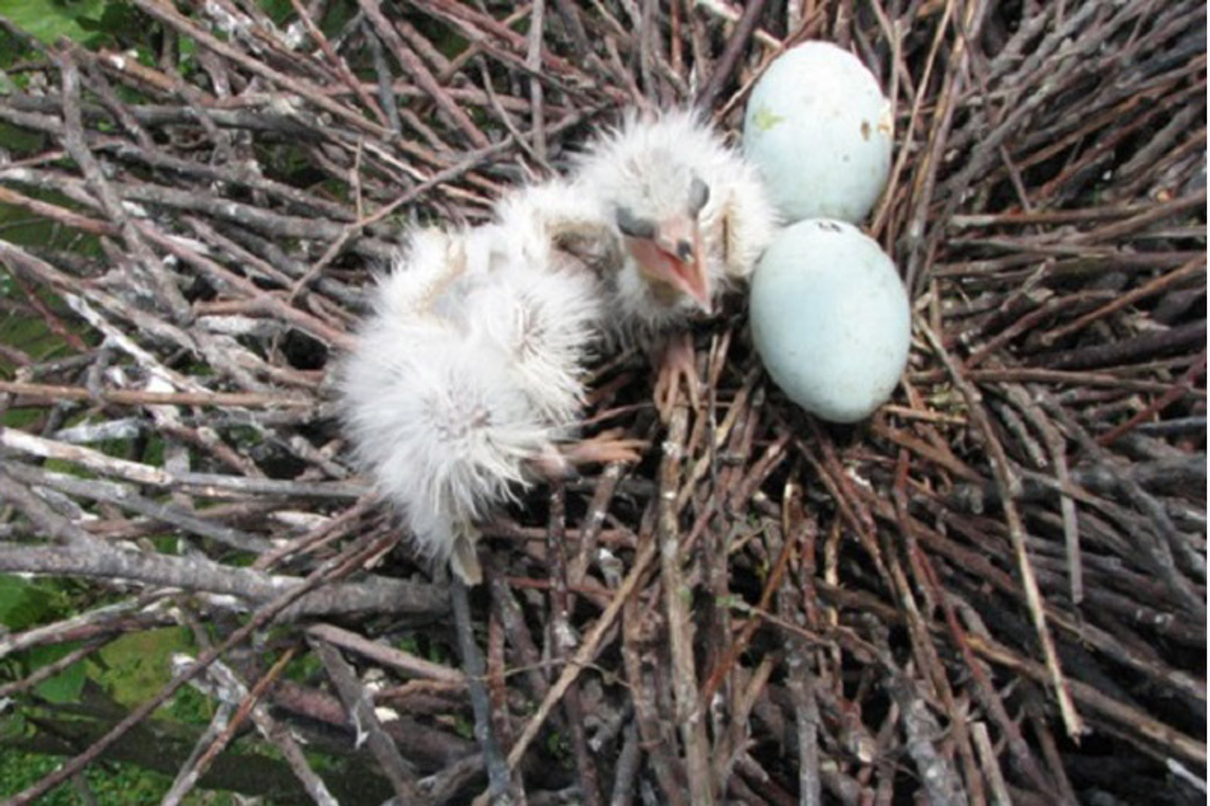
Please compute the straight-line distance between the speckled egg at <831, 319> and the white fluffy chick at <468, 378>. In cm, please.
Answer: about 8.5 cm
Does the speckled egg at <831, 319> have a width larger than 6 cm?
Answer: no
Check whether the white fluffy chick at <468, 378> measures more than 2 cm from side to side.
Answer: yes
